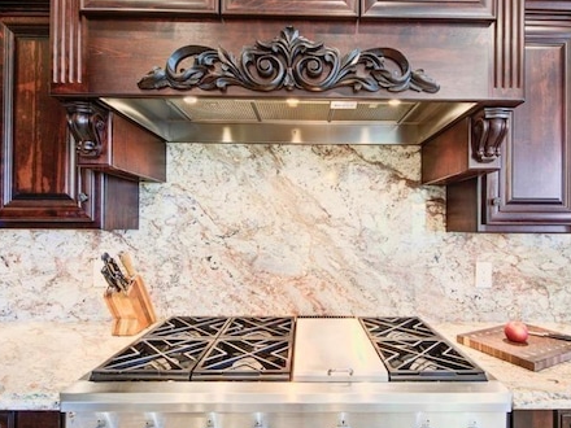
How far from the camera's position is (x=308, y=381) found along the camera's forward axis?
1168 mm

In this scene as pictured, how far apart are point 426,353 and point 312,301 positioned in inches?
26.6

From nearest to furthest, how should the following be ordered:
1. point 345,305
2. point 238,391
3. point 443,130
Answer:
point 238,391 < point 443,130 < point 345,305

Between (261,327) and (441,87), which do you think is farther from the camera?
(261,327)

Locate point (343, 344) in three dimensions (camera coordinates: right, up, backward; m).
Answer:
(0.21, -0.48, -1.44)

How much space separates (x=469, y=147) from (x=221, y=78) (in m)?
0.89

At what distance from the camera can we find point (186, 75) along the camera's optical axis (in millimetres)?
1285

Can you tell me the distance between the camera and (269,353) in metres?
1.37

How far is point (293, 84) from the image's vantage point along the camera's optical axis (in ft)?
4.23

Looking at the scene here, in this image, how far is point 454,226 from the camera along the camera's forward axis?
5.83 ft

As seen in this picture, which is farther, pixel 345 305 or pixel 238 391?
pixel 345 305

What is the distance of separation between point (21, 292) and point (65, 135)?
85 cm

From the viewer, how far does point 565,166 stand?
1.50m

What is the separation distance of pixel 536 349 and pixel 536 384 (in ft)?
0.85

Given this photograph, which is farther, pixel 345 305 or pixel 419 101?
pixel 345 305

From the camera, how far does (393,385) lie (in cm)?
114

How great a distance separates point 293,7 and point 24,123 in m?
1.10

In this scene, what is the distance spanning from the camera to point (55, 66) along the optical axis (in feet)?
4.34

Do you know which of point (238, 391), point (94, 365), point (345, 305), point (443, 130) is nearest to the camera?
point (238, 391)

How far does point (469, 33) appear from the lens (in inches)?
51.0

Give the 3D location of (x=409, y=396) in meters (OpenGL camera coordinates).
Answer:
(0.35, -0.51, -1.10)

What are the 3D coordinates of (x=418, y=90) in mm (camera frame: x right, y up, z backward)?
(432, 400, -1278)

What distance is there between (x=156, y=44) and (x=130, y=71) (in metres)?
0.12
